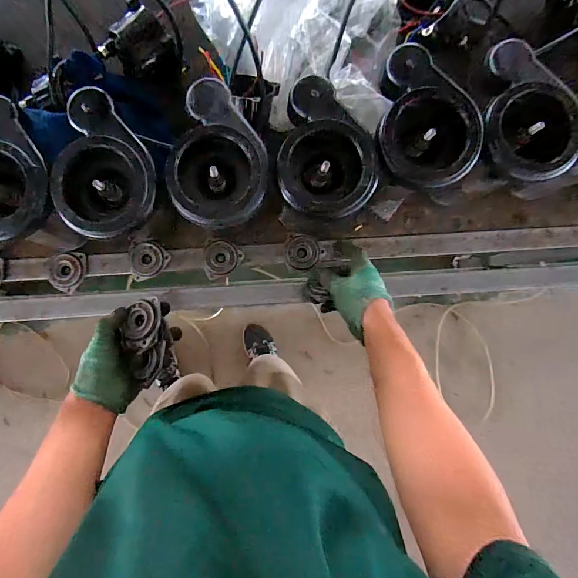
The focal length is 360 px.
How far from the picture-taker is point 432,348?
145.4 cm

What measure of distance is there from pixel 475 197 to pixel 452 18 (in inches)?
10.52

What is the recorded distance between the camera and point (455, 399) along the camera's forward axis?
4.837 ft

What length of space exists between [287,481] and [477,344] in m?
1.317

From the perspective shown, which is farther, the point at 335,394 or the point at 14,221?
the point at 335,394

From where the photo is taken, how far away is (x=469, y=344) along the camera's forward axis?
4.677 ft

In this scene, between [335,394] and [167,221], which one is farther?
[335,394]

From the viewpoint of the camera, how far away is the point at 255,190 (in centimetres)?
41.9

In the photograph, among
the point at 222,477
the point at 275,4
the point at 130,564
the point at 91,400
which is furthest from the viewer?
the point at 275,4

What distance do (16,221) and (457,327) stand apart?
140.1 cm

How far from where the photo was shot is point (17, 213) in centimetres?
38.9

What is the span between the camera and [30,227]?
40.6 centimetres

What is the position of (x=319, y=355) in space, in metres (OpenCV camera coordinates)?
(0.105, 0.248, 1.398)

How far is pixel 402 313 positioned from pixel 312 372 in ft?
1.343

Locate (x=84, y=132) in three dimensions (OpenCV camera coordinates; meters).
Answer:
(-0.238, -0.182, 0.392)

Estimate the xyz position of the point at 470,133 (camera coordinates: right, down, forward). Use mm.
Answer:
(205, -180, 439)

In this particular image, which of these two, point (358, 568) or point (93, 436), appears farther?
point (93, 436)

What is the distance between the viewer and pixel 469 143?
437 mm

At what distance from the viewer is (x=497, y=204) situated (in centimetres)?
63.4

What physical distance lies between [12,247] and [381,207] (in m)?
0.595

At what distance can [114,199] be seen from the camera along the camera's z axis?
413 mm

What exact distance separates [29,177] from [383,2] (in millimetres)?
511

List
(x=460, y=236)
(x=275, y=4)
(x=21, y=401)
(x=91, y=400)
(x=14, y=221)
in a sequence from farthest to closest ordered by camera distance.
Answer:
(x=21, y=401) > (x=460, y=236) > (x=275, y=4) > (x=91, y=400) > (x=14, y=221)
